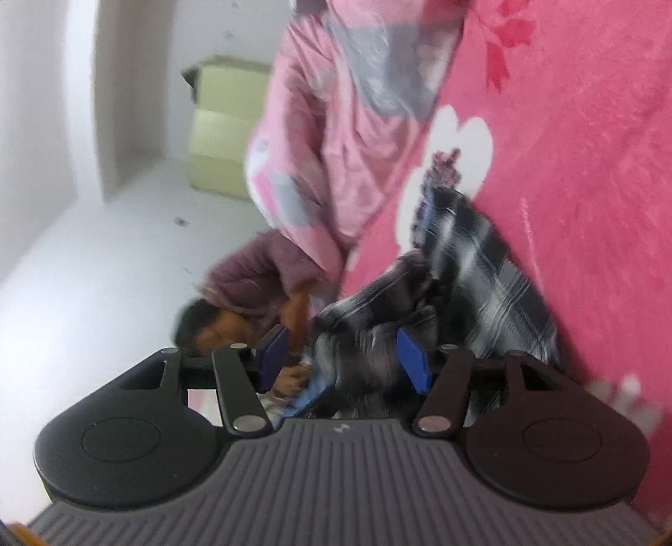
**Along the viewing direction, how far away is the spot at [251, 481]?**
It's about 1.6 in away.

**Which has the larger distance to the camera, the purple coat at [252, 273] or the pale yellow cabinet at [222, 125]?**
the pale yellow cabinet

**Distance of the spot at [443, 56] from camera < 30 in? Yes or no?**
yes

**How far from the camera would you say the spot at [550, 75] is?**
Maybe 5.8 in.

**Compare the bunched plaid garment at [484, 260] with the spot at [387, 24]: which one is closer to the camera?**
The bunched plaid garment at [484, 260] is the nearer one.

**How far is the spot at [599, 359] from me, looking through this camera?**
3.5 in from the camera.

